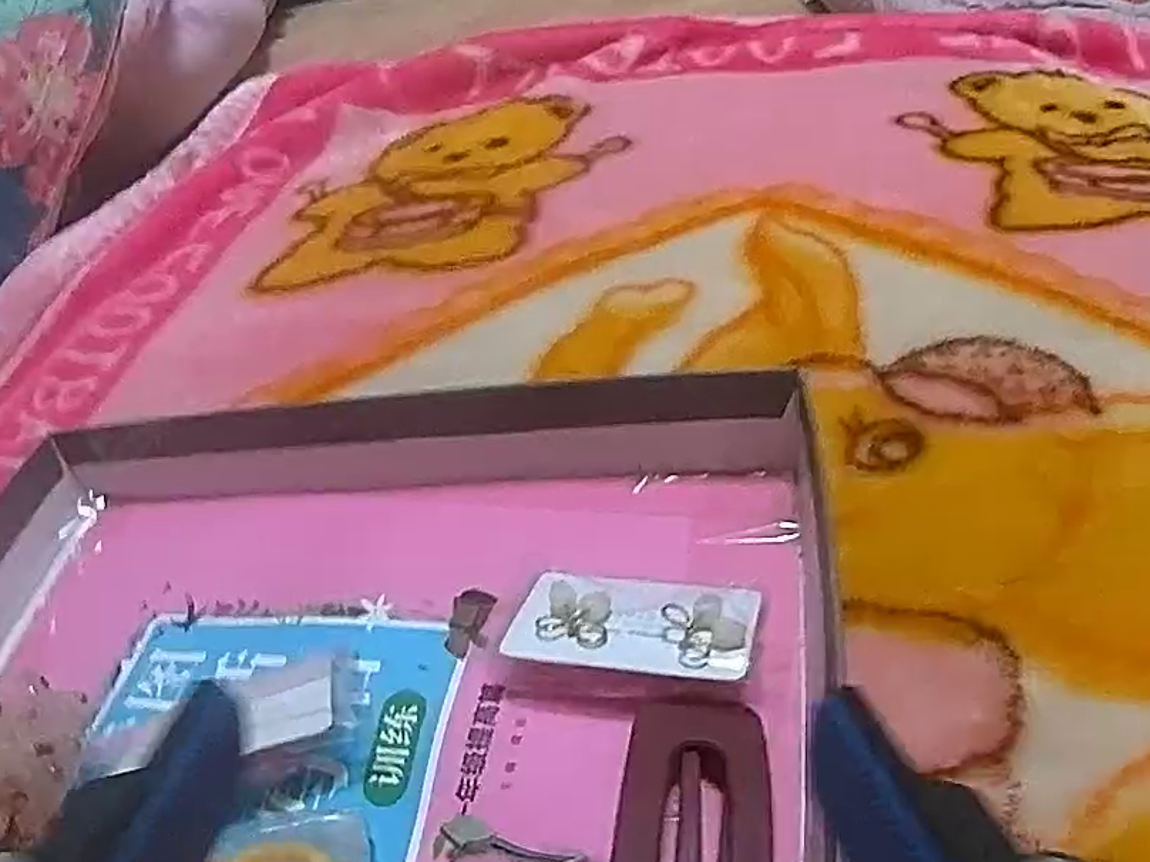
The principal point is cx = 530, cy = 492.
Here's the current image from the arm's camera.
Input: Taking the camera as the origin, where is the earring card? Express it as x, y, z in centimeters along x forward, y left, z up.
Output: 22.5, -2.8, -4.0
